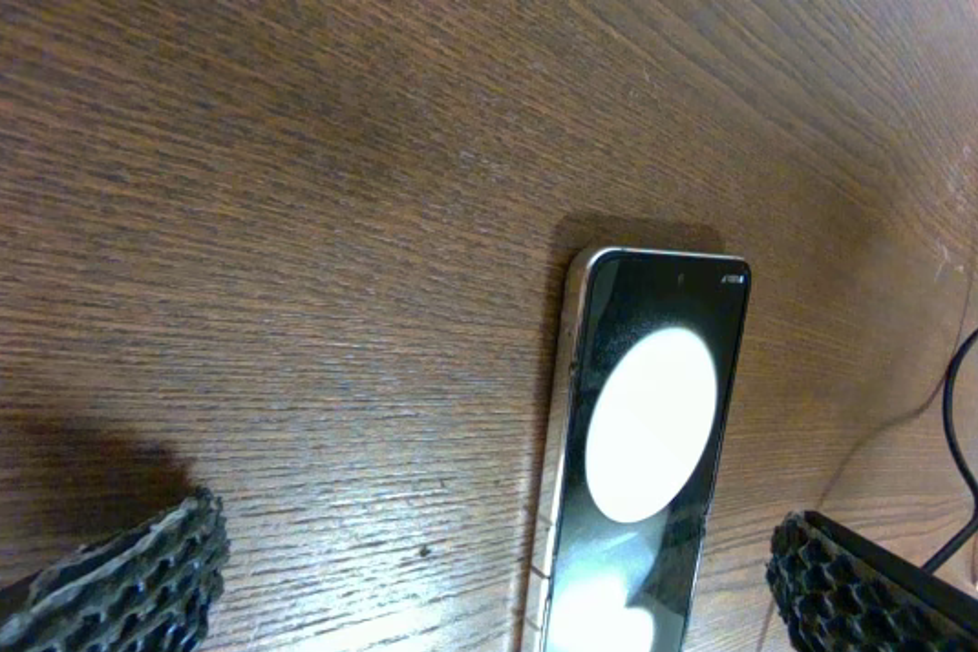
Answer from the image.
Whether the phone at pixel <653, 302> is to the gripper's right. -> Yes.
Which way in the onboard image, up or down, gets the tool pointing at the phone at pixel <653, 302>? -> Up.
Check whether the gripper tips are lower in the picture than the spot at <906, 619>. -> No.
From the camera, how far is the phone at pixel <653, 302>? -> 15.2 cm.
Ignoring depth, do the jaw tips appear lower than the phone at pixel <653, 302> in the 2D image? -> Yes.
